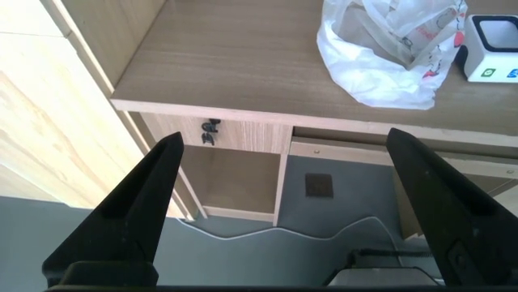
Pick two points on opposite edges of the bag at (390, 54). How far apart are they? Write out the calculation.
Actual span ≈ 22.6 cm
Opposite edges: (321, 54), (455, 54)
Span in pixels = 455 − 321 = 134 px
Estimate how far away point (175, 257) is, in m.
1.001
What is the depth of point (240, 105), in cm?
44.8
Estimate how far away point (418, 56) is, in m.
0.470
